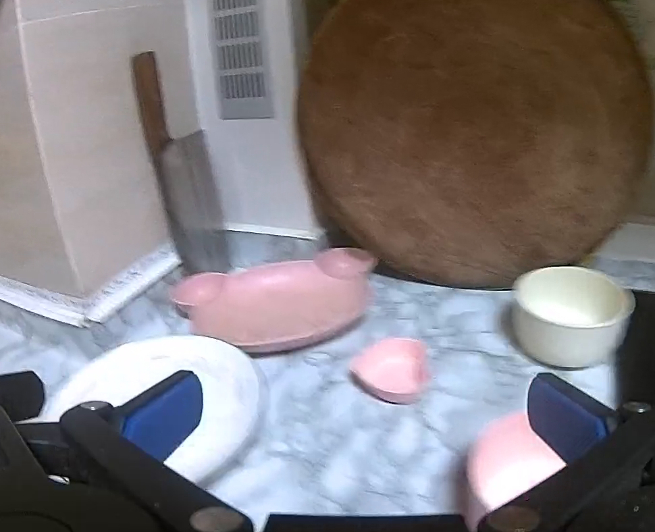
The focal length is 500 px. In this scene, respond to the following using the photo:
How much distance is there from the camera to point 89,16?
1.380 ft

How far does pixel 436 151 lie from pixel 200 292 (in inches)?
12.18

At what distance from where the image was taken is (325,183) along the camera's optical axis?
557 millimetres

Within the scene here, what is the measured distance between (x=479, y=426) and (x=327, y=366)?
15.8 cm

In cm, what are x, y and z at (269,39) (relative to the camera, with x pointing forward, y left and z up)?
(52.1, 6.9, 25.2)

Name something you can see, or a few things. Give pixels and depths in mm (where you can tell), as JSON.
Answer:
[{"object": "heart dish", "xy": [391, 369], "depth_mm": 450}, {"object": "pink bowl", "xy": [506, 467], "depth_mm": 307}, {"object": "cream bowl", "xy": [570, 315]}, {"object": "white plate", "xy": [232, 395], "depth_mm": 429}]

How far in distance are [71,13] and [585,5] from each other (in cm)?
48.6

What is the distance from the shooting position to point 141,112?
0.51m

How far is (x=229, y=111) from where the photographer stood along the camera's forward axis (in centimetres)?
58.5

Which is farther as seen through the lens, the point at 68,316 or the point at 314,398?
the point at 68,316

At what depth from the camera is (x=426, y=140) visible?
1.623 ft

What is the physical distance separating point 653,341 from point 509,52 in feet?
1.05

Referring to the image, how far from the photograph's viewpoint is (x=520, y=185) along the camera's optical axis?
48.3 centimetres

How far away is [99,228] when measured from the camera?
488 mm

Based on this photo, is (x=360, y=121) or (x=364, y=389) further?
(x=360, y=121)

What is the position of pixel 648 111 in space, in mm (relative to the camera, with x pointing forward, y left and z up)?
(396, -306, 149)

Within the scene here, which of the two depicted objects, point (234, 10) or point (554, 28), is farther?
point (234, 10)

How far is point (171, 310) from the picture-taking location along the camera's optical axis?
586 mm
